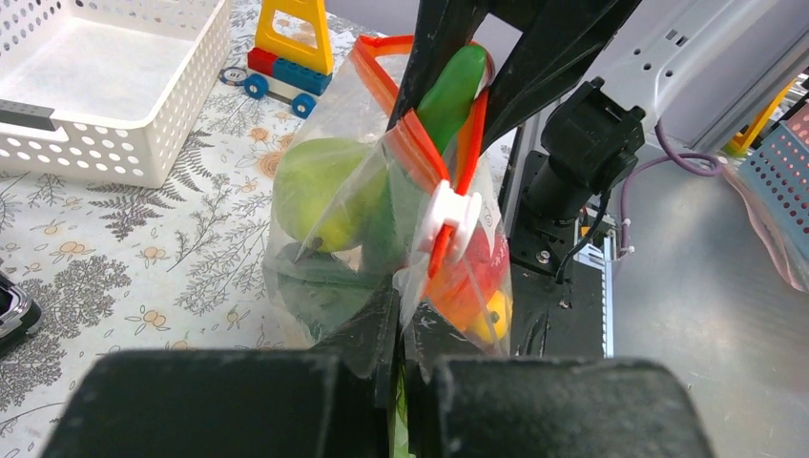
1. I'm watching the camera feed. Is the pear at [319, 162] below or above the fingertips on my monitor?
above
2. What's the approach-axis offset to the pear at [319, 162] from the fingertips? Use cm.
about 7.9 centimeters
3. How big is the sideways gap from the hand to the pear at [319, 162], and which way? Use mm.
42 millimeters left
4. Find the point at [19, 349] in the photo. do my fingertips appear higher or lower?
higher
